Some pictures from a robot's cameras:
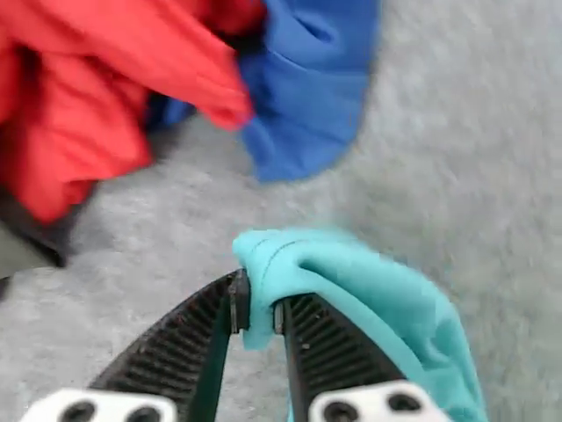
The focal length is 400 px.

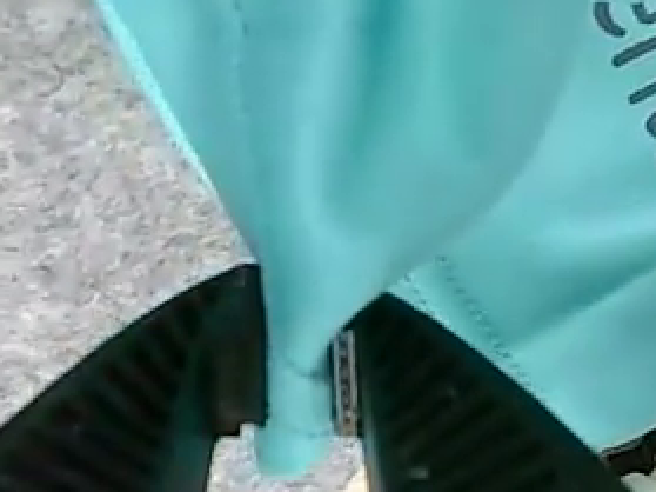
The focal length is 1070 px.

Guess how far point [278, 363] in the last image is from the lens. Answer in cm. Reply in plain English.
In camera coordinates, point [278, 363] in the last image has a depth of 12.7 cm.
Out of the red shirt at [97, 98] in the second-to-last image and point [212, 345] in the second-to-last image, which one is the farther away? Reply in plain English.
Depth comparison of the red shirt at [97, 98] in the second-to-last image and point [212, 345] in the second-to-last image: the farther is the red shirt at [97, 98] in the second-to-last image.
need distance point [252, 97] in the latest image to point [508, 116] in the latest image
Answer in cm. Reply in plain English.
A string stretched from point [252, 97] in the latest image to point [508, 116] in the latest image would measure 3.5 cm.
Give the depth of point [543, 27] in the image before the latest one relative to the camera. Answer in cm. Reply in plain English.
The distance between the camera and point [543, 27] in the image before the latest one comes out to 23.4 cm.
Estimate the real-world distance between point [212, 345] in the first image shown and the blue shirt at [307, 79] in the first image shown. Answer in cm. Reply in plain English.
The distance separating point [212, 345] in the first image shown and the blue shirt at [307, 79] in the first image shown is roughly 13.3 cm.
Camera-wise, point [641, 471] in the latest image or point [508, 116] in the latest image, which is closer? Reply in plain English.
Of point [641, 471] in the latest image and point [508, 116] in the latest image, the shallower in depth is point [508, 116] in the latest image.
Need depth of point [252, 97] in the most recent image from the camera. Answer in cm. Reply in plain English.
From where the picture was taken, point [252, 97] in the most recent image is about 13.9 cm away.
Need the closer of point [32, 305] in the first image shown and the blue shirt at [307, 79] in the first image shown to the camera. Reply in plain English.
For point [32, 305] in the first image shown versus the blue shirt at [307, 79] in the first image shown, closer to the camera is the blue shirt at [307, 79] in the first image shown.
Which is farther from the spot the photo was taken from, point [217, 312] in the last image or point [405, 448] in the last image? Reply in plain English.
Looking at point [217, 312] in the last image and point [405, 448] in the last image, the one further back is point [217, 312] in the last image.
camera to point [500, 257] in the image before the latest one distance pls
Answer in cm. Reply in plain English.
The estimated depth of point [500, 257] in the image before the latest one from the camera is 24.4 cm.
